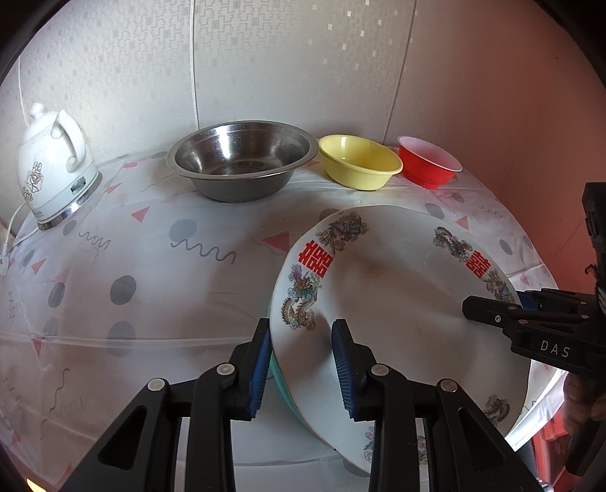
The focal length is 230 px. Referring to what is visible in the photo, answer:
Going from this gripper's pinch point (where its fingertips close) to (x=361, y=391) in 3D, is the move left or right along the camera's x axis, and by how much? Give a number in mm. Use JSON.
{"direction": "right", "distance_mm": 21}

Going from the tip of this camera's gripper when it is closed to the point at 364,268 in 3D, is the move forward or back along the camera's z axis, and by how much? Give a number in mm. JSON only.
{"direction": "forward", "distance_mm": 45}

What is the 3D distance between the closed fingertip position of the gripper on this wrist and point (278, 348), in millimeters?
27

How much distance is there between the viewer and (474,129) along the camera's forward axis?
44.5cm

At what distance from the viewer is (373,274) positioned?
176 mm

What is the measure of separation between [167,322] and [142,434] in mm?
125

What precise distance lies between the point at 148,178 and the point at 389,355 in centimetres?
36.3

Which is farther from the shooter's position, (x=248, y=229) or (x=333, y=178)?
(x=333, y=178)

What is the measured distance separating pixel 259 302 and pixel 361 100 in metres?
0.44

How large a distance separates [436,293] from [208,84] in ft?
1.44

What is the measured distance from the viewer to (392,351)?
0.14 metres

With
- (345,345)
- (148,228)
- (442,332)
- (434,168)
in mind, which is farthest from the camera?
(434,168)

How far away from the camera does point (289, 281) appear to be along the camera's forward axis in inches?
5.24

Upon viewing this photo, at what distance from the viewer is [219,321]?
0.16m

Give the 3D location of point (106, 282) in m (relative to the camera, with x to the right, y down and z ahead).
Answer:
(-0.185, 0.017, 0.164)

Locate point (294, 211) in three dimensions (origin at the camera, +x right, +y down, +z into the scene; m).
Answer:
(-0.007, -0.056, 0.241)

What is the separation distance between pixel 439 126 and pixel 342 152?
0.36 metres

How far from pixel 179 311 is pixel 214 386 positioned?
114 mm

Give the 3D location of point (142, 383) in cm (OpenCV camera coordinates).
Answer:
(-11.2, 8.4, 12.1)

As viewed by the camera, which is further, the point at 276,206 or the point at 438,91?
the point at 438,91

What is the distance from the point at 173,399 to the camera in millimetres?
62

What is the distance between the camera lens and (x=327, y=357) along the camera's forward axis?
0.12 m

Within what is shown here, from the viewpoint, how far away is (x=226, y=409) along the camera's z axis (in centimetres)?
6.3

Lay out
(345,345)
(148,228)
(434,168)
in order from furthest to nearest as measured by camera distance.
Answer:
1. (434,168)
2. (148,228)
3. (345,345)

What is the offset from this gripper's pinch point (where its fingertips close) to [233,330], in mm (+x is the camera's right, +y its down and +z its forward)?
(-48, 13, 26)

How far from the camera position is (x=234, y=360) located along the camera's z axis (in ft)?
0.28

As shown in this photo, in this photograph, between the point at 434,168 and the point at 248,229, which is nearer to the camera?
the point at 248,229
